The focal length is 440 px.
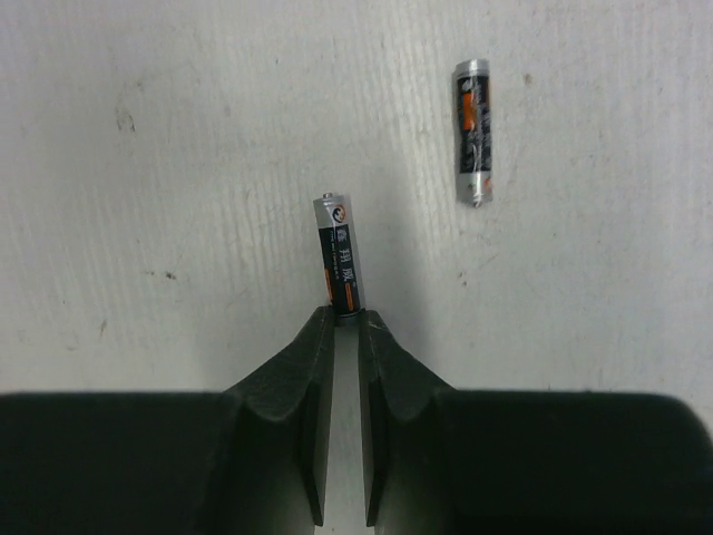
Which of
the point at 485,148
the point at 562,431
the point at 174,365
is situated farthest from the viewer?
the point at 174,365

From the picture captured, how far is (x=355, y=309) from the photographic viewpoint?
0.15 meters

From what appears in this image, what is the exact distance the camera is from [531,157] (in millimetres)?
140

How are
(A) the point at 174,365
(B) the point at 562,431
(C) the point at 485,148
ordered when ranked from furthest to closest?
1. (A) the point at 174,365
2. (C) the point at 485,148
3. (B) the point at 562,431

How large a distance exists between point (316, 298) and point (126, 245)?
0.223 ft

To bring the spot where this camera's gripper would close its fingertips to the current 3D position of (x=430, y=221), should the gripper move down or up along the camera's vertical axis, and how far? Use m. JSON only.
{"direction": "up", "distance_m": 0.033}

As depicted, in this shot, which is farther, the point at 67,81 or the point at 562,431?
the point at 67,81

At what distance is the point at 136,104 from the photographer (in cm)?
14.2

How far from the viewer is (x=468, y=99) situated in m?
0.13

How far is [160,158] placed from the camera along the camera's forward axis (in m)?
0.14

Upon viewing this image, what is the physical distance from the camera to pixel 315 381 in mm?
88

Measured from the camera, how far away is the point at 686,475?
30 millimetres

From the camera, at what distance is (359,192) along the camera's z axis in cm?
14.4

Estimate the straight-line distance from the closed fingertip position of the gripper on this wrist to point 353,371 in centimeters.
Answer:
1.9

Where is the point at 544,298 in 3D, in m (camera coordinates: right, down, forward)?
(0.064, 0.011, 0.148)

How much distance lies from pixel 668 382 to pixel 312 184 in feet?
0.46

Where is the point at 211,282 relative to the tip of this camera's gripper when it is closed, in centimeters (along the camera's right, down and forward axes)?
(-4.6, -1.3, 0.2)

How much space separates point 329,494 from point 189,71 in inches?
6.13

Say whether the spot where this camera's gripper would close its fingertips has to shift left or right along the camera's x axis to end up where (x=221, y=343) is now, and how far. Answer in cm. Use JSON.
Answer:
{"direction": "left", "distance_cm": 4.4}

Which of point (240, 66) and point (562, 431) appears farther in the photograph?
point (240, 66)

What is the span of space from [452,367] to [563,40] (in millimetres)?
111

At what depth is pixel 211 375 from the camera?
0.16 meters

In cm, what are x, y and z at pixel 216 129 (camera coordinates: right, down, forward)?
(-4.5, -4.4, 14.2)

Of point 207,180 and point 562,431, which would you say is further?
point 207,180

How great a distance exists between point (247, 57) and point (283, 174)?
0.04 metres

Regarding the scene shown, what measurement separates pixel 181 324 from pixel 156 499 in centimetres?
13.4

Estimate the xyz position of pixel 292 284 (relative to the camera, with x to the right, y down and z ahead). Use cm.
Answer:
(-2.1, 0.6, 15.0)
